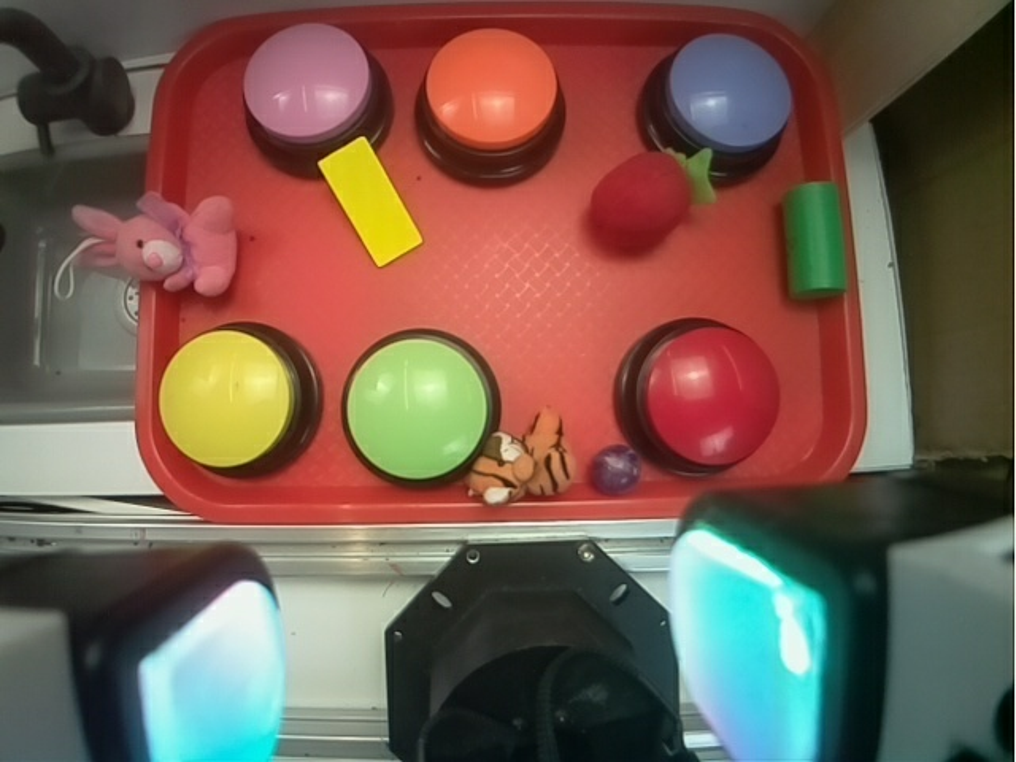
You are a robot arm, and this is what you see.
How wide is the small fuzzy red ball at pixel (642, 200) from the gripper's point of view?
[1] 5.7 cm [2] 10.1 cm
[1]
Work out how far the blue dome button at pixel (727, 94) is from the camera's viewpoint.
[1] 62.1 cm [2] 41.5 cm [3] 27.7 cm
[3]
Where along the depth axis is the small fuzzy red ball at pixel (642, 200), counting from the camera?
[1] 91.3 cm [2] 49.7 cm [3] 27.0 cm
[3]
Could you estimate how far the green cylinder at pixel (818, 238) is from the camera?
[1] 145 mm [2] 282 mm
[2]
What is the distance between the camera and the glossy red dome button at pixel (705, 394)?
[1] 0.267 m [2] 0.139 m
[1]
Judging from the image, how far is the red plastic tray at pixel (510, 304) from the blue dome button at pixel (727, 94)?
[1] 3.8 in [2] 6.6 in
[2]
